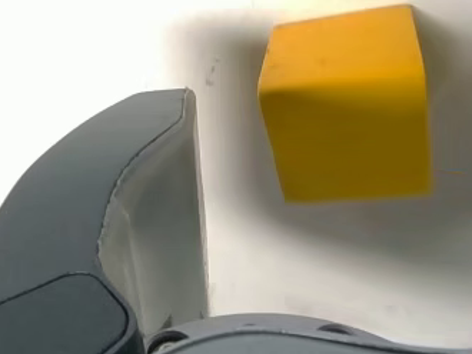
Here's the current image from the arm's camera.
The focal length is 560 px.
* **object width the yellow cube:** 4.0 cm
